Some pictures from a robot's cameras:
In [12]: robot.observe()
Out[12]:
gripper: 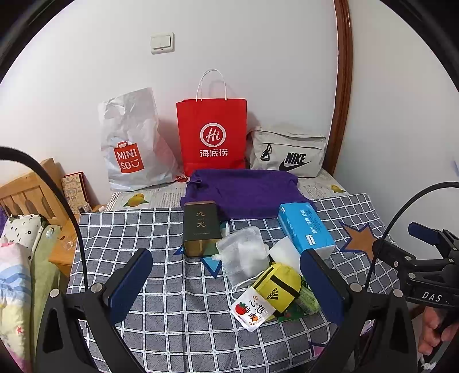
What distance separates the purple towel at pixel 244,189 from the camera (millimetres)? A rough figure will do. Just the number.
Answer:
569
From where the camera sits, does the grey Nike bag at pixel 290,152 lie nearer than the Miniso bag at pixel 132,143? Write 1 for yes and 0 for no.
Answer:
0
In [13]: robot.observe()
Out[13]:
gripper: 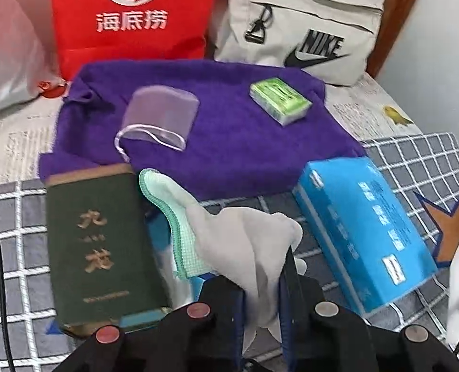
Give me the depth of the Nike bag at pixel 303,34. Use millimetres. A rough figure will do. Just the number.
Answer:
407
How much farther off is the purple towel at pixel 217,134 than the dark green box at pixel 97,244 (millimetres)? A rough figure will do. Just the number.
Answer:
169
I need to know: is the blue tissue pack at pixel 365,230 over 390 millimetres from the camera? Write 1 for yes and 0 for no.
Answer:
0
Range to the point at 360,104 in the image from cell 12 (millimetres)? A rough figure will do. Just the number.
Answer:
535
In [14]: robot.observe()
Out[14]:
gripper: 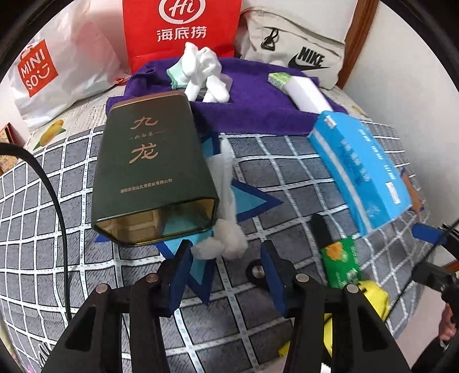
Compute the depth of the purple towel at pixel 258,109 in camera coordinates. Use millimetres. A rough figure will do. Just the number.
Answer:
179
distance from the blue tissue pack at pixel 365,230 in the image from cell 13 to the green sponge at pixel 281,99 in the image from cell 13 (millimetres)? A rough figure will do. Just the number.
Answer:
217
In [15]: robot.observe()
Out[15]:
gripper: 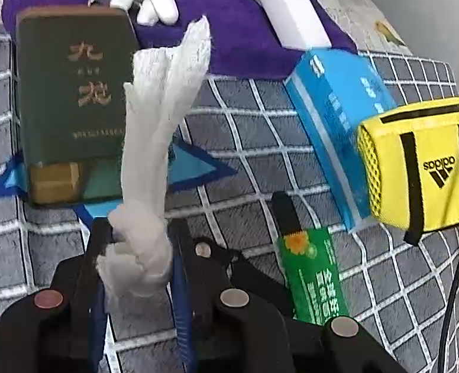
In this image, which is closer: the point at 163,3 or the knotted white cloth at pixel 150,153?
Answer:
knotted white cloth at pixel 150,153
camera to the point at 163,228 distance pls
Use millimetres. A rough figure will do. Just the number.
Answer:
107
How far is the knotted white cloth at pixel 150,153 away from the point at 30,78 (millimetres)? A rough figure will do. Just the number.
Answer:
111
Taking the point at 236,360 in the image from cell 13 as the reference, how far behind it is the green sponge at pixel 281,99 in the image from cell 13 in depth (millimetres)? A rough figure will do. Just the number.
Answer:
312
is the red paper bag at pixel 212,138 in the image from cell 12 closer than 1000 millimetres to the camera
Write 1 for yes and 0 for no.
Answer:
1
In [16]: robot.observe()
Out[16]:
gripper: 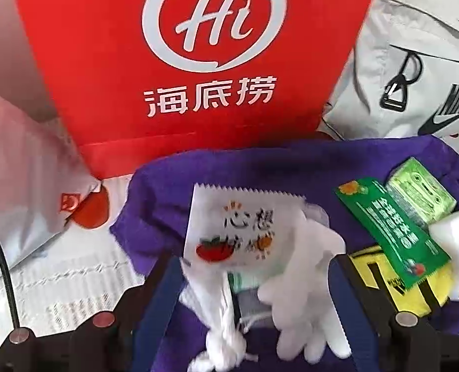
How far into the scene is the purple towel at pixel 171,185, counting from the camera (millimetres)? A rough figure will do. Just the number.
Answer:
245
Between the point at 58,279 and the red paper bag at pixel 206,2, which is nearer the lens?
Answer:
red paper bag at pixel 206,2
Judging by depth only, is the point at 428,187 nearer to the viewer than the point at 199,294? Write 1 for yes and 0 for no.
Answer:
0
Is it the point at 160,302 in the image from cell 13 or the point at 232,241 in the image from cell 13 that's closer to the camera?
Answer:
point at 232,241 in the image from cell 13
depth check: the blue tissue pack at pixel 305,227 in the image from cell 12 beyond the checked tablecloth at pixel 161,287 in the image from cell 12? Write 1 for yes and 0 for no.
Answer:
1
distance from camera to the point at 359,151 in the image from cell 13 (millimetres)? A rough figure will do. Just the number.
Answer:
336
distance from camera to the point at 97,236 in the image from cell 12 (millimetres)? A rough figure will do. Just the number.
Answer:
379
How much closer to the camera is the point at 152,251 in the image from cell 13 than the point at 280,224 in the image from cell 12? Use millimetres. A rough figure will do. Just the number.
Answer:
255
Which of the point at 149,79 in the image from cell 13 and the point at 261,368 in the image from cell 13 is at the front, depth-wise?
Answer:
point at 261,368 in the image from cell 13
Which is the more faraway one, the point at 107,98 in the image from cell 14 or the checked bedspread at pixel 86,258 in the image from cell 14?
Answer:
point at 107,98 in the image from cell 14
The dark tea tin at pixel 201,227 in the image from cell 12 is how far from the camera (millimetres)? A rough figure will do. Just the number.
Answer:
357
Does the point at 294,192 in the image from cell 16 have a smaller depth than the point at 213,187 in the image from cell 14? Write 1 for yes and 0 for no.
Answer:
0
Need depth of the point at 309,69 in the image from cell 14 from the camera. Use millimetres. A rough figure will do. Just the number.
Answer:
308
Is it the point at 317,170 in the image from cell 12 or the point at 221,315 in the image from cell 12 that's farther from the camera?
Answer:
point at 317,170 in the image from cell 12
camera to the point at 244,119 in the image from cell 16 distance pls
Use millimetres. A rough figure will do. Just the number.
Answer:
243
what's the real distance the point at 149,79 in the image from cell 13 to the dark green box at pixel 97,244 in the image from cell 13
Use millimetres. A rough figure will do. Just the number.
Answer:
269
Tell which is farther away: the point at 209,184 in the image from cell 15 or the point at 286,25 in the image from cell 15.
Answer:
point at 286,25 in the image from cell 15
